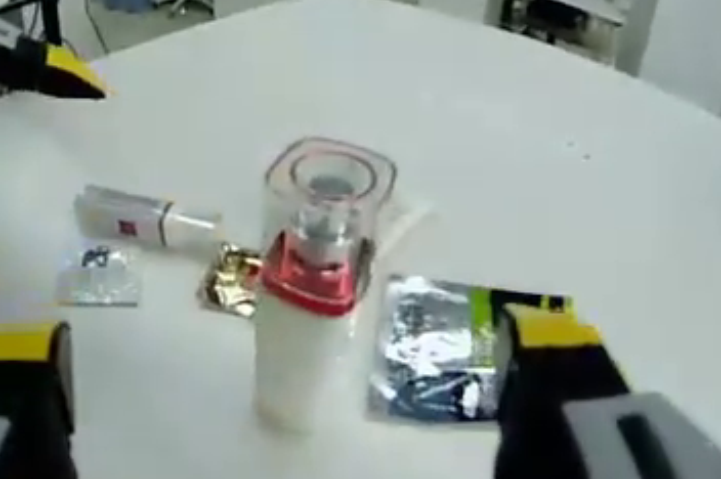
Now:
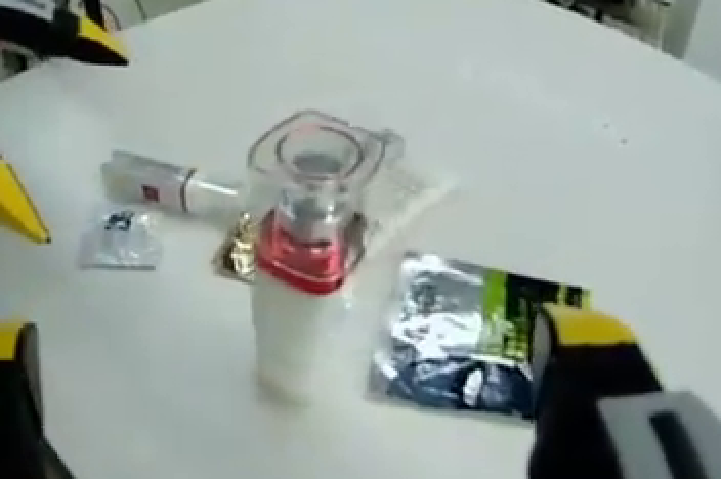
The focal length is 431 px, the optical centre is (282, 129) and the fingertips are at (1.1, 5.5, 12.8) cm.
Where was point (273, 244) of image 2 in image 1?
[283, 268]
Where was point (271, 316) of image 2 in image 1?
[276, 342]
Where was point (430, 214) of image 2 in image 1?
[409, 238]
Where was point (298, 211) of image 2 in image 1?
[311, 234]
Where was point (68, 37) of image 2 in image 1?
[36, 67]
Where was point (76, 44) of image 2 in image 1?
[46, 74]
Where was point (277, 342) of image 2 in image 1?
[281, 370]
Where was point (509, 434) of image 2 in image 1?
[491, 443]
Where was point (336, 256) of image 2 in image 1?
[348, 278]
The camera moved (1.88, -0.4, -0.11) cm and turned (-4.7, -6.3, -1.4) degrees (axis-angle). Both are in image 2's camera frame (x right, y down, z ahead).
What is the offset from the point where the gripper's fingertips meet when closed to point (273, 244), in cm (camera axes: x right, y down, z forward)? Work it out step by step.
Match in image 1: (283, 268)
Lens distortion: small
With the camera's turn undone = (283, 268) rotated by (4.7, 6.3, 1.4) degrees = (327, 231)
Parallax in x = 327 − 273 = 54 px
Pixels from centre = 327 − 282 = 45 px
Depth = (focal length × move right − pixels from centre × move ahead) / parallax = (431 × 1.88 − 45 × (-0.11)) / 54 = (810.28 − (-4.95)) / 54 = 815.23 / 54 = 15.1 cm
Right of the camera ≈ -0.3 cm
Down from the camera ≈ 4.2 cm
Offset = (right, down, depth) − fingertips = (-0.3, 4.2, 15.1) − (1.1, 5.5, 12.8) = (-1.4, -1.3, 2.3) cm
Between the fingers? no
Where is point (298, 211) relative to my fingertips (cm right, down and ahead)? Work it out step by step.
Match in image 1: (311, 234)
Lens distortion: small
With the camera's turn undone = (311, 234) rotated by (4.7, 6.3, 1.4) degrees = (356, 200)
Parallax in x = 356 − 298 = 58 px
Pixels from centre = 356 − 282 = 74 px
Depth = (focal length × move right − pixels from centre × move ahead) / parallax = (431 × 1.88 − 74 × (-0.11)) / 58 = (810.28 − (-8.14)) / 58 = 818.42 / 58 = 14.1 cm
Right of the camera = (x − centre x) × depth / focal length = (298 − 282) × 14.1 / 431 = 0.5 cm
Down from the camera = (y − centre y) × depth / focal length = (211 − 129) × 14.1 / 431 = 2.7 cm
Offset = (right, down, depth) − fingertips = (0.5, 2.7, 14.1) − (1.1, 5.5, 12.8) = (-0.6, -2.8, 1.3) cm
Between the fingers? no
